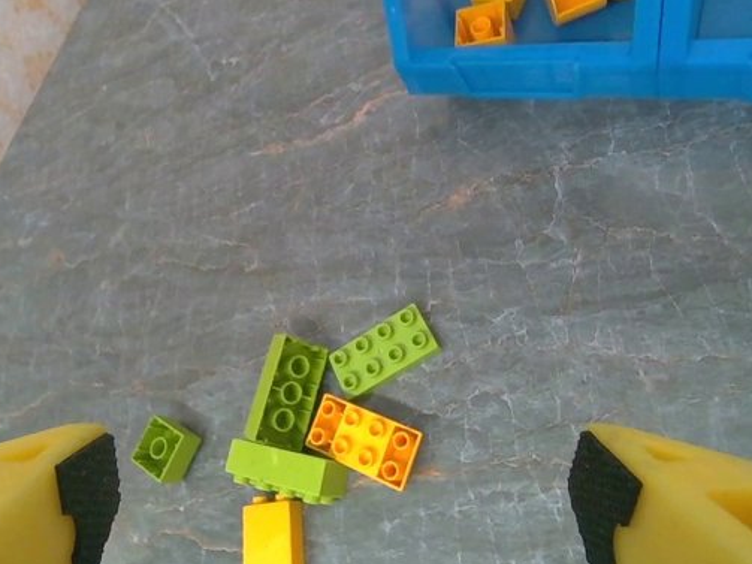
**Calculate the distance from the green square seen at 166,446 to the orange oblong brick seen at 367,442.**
139 mm

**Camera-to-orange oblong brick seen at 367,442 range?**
322 mm

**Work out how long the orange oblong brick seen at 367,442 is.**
61 mm

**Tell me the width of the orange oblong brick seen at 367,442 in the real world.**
32 mm

